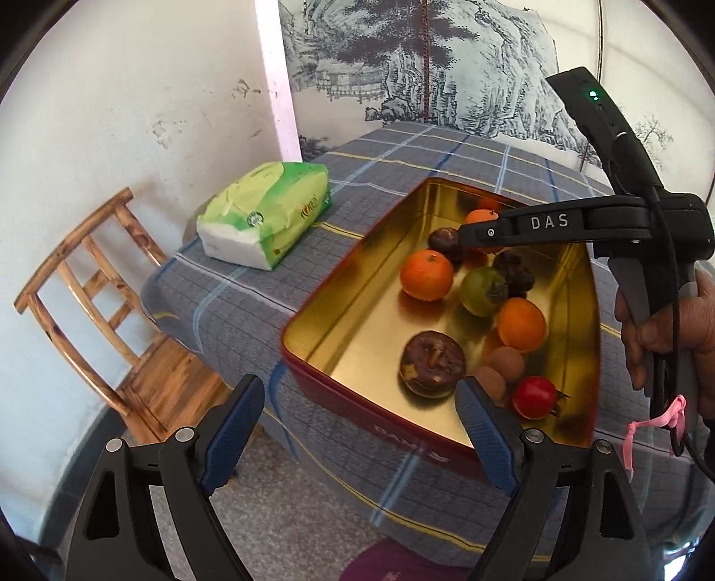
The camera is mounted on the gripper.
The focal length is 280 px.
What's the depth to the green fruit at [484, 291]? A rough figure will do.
The range from the camera to the green fruit at [484, 291] is 18 cm.
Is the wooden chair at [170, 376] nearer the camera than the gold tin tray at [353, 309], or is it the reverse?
Of the wooden chair at [170, 376] and the gold tin tray at [353, 309], the shallower in depth is the gold tin tray.
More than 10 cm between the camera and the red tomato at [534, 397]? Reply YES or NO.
YES
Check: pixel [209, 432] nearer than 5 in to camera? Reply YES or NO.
YES
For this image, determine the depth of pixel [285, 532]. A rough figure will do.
From where the picture was taken, pixel [285, 532] is about 53 cm away.
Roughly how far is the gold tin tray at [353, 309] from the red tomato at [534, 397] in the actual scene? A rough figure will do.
The distance from the gold tin tray at [353, 309] to the red tomato at [534, 397] is 14 cm.
